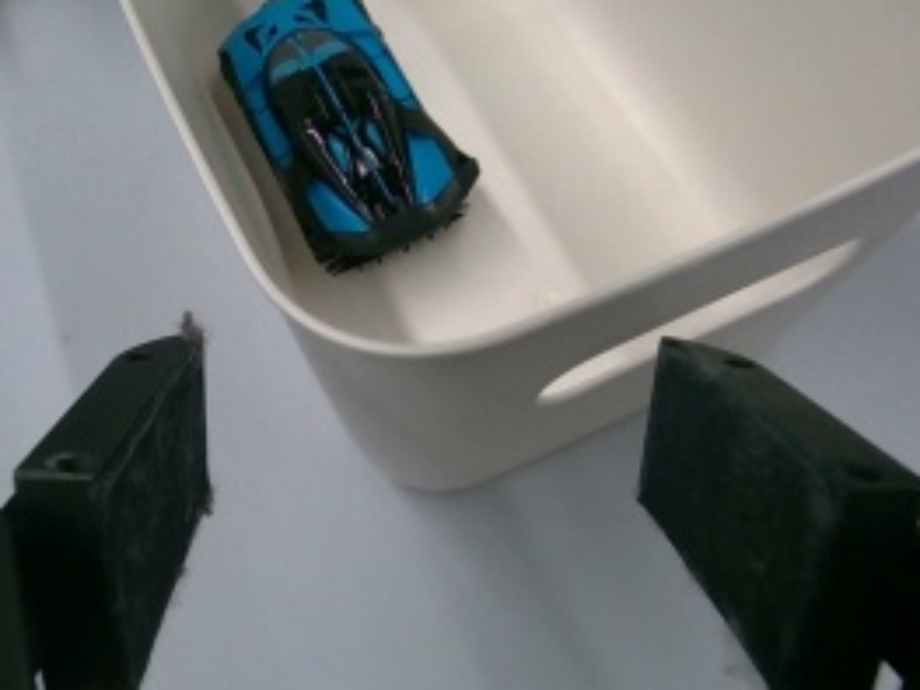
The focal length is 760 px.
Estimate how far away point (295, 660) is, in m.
0.249
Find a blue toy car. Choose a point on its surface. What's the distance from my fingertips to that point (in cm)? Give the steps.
Where the fingertips would meet: at (412, 373), depth ≈ 11.2 cm
Blue toy car: at (348, 127), depth ≈ 28.8 cm
Ahead = object depth - fingertip depth = 28.8 - 11.2 = 17.6 cm
Right of the fingertips ≈ -1.0 cm
Down from the fingertips ≈ -8.3 cm
Straight-line distance = sqrt(ahead^2 + right^2 + down^2) = sqrt(17.6^2 + (-1.0)^2 + (-8.3)^2) = 19.5 cm
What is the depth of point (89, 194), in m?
0.337
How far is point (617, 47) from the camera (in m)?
0.326
